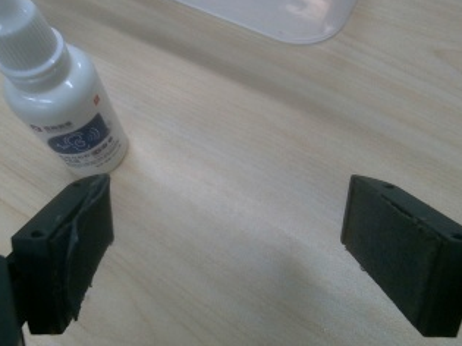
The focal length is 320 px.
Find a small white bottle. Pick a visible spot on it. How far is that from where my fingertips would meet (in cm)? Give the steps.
Where the fingertips would meet: pixel (222, 194), depth ≈ 11.2 cm
Small white bottle: pixel (55, 93), depth ≈ 9.6 cm
Forward = object depth - fingertip depth = 9.6 - 11.2 = -1.6 cm
Right of the fingertips ≈ -5.2 cm
Down from the fingertips ≈ -3.2 cm
Straight-line distance = √(forward² + right² + down²) = √((-1.6)² + (-5.2)² + (-3.2)²) = 6.3 cm
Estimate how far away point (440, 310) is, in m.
0.06
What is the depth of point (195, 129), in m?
0.15
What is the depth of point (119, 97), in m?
0.16
